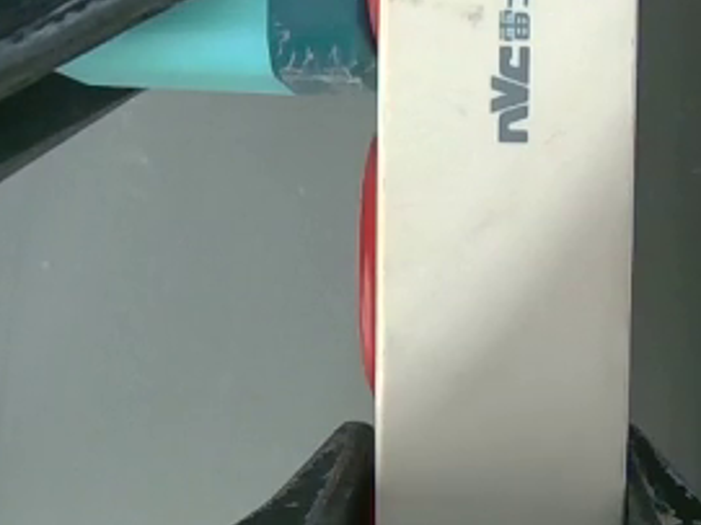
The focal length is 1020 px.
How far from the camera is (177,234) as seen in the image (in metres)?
0.303

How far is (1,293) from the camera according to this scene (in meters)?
0.431

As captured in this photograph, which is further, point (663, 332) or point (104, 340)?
point (104, 340)

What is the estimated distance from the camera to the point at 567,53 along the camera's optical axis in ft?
0.354

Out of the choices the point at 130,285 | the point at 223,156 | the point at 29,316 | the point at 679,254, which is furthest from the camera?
the point at 29,316

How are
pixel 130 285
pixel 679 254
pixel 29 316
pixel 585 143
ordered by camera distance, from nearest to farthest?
pixel 585 143
pixel 679 254
pixel 130 285
pixel 29 316

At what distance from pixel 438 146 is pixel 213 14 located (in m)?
0.037

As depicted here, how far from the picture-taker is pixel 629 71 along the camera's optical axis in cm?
10.7

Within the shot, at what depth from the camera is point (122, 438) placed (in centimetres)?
33.9

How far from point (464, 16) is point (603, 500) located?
5.5 cm

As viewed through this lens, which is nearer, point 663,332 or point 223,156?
point 663,332

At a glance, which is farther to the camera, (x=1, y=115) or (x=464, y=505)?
(x=1, y=115)

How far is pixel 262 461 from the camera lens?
0.268 m

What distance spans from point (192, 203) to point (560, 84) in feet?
0.651

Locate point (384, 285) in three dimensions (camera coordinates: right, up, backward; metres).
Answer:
(0.004, -0.003, -0.112)

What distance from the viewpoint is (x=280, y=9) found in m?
0.128

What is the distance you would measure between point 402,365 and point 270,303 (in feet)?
0.503

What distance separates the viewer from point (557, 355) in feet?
0.357

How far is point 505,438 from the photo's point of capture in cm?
11.0

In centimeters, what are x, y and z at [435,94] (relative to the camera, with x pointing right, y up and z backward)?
(0.9, 1.8, -11.1)

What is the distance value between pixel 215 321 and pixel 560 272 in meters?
0.187

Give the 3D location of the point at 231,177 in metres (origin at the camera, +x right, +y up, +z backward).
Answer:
(-0.030, 0.022, -0.278)
